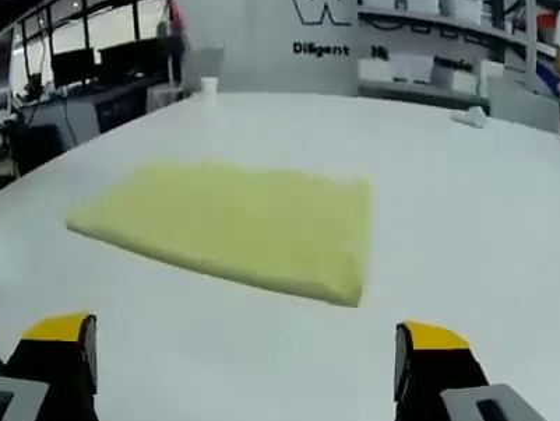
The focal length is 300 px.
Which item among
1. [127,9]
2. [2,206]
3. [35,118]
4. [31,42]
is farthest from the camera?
[31,42]

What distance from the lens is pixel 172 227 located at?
0.326m

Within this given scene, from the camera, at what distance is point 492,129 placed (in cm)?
77.6

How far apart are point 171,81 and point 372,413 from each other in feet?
9.367

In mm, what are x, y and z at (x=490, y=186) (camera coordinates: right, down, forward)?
(372, -32, 421)

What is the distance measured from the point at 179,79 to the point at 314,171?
2534mm

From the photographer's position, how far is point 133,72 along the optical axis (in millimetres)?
2439

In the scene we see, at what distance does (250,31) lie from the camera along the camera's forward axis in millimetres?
2325

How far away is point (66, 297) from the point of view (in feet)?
0.720

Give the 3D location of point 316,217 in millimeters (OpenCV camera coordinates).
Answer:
(43, 8, 346)

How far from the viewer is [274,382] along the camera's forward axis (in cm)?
17.6

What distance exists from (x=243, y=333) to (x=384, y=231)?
198 mm

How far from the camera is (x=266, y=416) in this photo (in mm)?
154

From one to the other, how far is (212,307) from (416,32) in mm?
2824

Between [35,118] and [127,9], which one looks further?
[127,9]

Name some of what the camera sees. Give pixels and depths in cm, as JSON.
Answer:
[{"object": "small white cup", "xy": [211, 86], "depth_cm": 102.0}, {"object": "garment", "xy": [231, 225], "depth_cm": 33.2}]

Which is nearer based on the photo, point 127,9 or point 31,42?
point 127,9

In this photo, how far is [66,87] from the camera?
6.794 feet
